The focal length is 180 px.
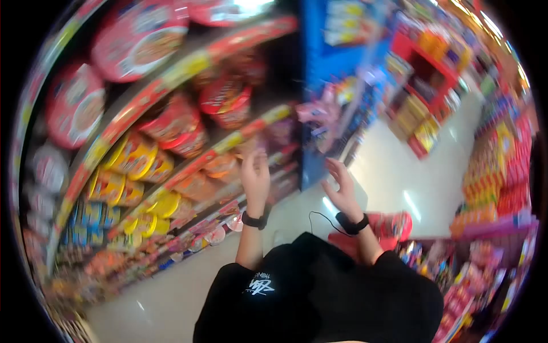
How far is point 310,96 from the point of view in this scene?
0.430m

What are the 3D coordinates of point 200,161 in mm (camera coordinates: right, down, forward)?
(-222, -38, 482)

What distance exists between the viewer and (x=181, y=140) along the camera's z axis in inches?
14.74

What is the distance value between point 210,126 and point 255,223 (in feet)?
1.100

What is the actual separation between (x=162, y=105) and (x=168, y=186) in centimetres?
28.5

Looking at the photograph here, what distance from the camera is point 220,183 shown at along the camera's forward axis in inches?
27.22

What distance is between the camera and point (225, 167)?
613 millimetres

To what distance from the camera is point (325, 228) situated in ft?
4.462

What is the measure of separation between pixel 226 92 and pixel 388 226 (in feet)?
2.939

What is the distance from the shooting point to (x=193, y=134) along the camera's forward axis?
0.389 metres

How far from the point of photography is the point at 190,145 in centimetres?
40.7

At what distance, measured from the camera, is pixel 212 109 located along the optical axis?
1.242 feet

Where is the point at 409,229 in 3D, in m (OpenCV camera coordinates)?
(0.637, 0.259, 0.633)

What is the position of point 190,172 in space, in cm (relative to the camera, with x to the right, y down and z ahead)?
(-25.8, -0.7, 47.9)

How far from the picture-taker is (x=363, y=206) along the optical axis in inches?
53.62

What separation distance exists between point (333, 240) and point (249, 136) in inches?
49.46
